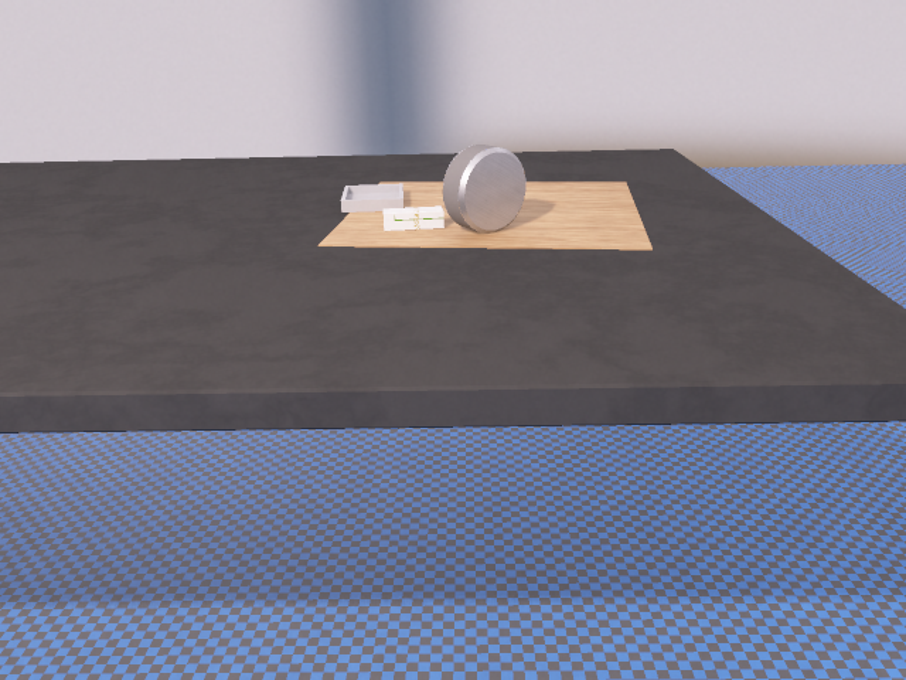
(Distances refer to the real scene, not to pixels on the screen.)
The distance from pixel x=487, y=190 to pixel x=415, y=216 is 84 mm.
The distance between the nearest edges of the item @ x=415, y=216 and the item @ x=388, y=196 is 69 mm.
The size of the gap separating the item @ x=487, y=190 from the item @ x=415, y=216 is 16 mm.
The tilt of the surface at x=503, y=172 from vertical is 0 degrees.
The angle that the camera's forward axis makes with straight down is 67 degrees.
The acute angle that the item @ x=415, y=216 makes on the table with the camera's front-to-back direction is 85 degrees.
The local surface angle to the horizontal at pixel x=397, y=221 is 90 degrees.
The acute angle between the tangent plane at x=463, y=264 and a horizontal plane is 0 degrees.
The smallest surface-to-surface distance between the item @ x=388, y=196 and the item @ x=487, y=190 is 112 mm.
